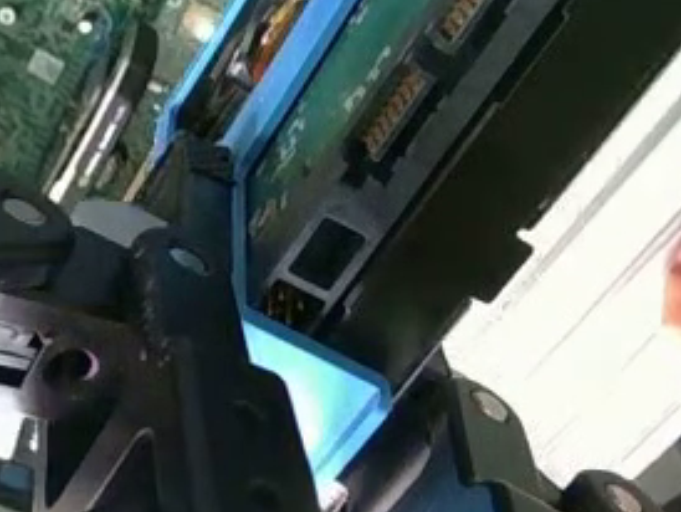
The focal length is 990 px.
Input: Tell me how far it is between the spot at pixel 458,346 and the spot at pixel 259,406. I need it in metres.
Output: My estimate is 0.44 m.
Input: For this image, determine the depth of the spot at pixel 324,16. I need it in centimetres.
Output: I'd estimate 15 cm.
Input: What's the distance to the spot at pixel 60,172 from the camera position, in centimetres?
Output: It's roughly 35 cm from the lens.
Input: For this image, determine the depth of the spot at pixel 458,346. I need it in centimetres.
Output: 52 cm, roughly.
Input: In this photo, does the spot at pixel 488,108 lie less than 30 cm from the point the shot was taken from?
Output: yes
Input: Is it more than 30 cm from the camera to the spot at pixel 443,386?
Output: no
